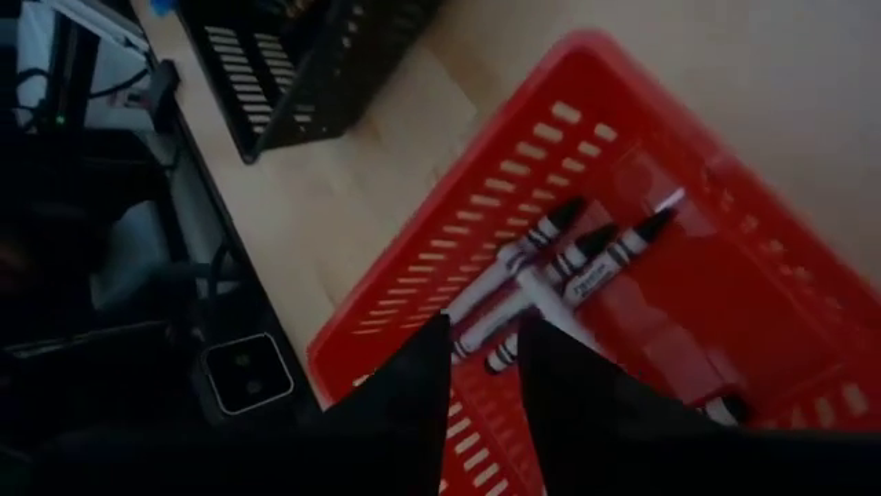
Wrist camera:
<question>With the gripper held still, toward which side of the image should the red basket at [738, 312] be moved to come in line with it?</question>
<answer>Left</answer>
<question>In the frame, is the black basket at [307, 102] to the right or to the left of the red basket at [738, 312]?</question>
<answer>Left</answer>
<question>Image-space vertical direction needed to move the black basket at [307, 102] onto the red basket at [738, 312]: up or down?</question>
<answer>Down</answer>
